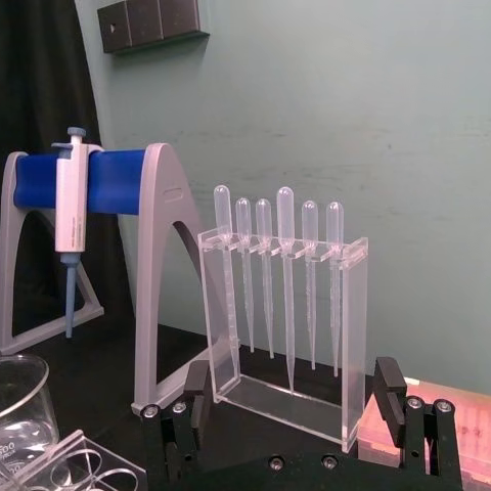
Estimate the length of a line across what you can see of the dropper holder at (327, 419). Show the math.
Actual size: about 15.9 cm
Edge pixels: (208, 338), (366, 342)
Size in the image = sqrt((366 - 208)^2 + (342 - 338)^2) = 158 px
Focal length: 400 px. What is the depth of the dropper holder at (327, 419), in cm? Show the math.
Depth = focal length * actual size / size in the image = 400 * 15.9 / 158 = 40.3 cm
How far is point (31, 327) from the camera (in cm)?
64.5
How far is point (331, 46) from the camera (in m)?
0.672
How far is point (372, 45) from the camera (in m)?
0.639
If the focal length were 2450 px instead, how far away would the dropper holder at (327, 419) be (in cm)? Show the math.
Depth = focal length * actual size / size in the image = 2450 * 15.9 / 158 = 246.6 cm
